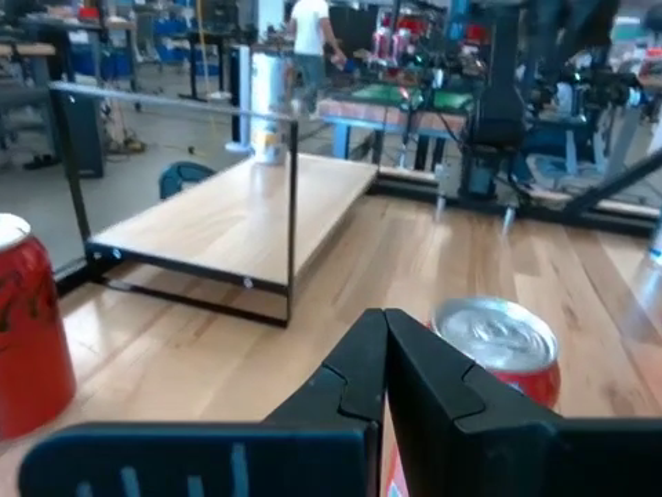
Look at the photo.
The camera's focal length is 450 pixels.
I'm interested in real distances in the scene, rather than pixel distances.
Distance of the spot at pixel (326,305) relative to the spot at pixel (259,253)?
Approx. 81 millimeters

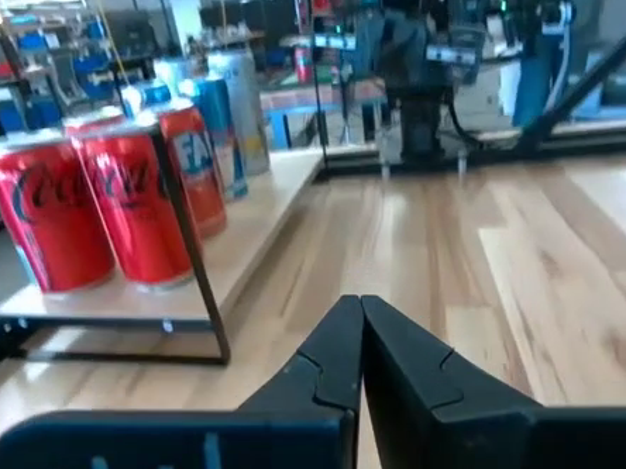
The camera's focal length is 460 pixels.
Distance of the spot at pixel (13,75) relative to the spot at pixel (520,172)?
Approx. 4449 millimeters

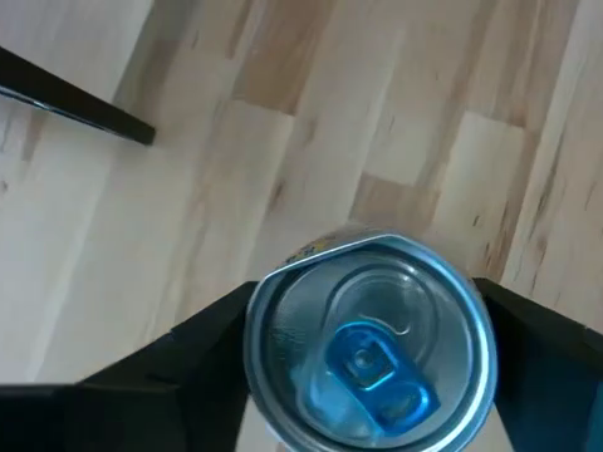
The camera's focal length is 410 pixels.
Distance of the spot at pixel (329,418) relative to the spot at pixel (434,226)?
Approx. 154 millimeters

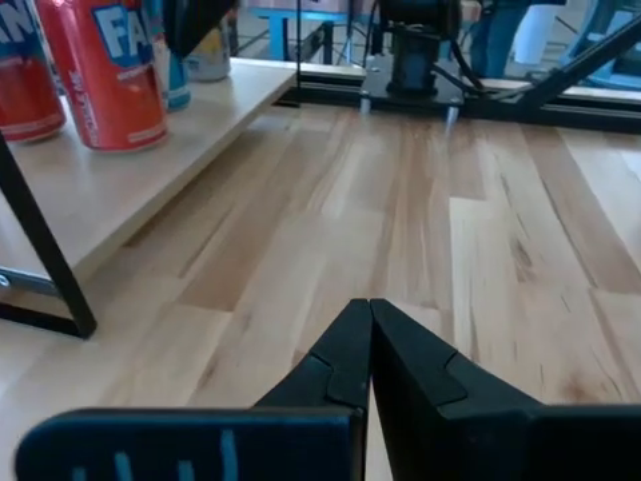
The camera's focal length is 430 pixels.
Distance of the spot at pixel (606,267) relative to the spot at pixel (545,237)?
Approx. 48 millimeters

